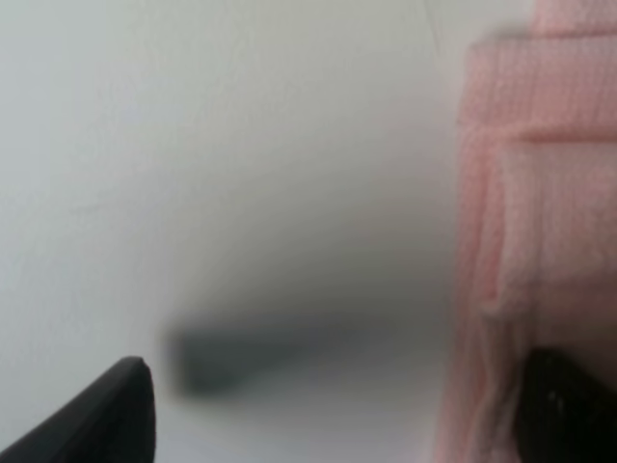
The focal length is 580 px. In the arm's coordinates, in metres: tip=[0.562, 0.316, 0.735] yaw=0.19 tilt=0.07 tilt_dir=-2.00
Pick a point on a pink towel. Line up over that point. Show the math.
Pink towel: pixel (540, 193)
Where the gripper would land: (330, 364)
Gap right in the image ≈ 0.037 m
Gap up in the image ≈ 0.043 m
Image right, in the arm's axes = (cos(yaw), sin(yaw)) = (cos(0.19), sin(0.19)) = (0.982, 0.189)
Image up, in the arm's axes = (-sin(yaw), cos(yaw)) = (-0.189, 0.982)
Move = gap right * image right + gap up * image up = 0.037 * (0.982, 0.189) + 0.043 * (-0.189, 0.982) = (0.028, 0.049) m
New position = tip + move = (0.562, 0.316) + (0.028, 0.049) = (0.590, 0.365) m
Distance to move = sqrt(0.028^2 + 0.049^2) = 0.056 m
Lined up before the move (within 0.02 m)? 0.056 >= 0.02, so no
